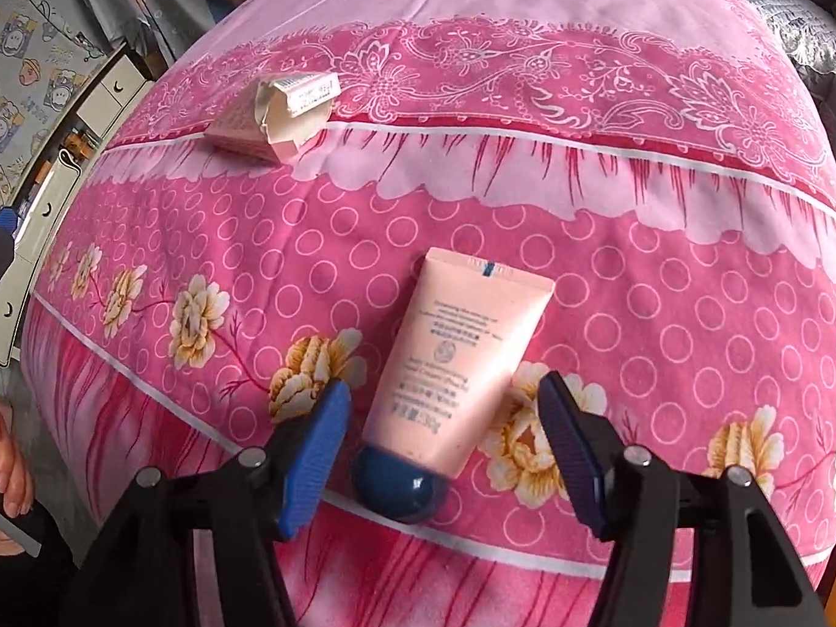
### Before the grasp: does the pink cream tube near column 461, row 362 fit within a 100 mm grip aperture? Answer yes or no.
yes

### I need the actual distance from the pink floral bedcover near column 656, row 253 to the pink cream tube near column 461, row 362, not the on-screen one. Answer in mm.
92 mm

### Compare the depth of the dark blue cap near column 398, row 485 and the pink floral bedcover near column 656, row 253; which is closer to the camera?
the dark blue cap

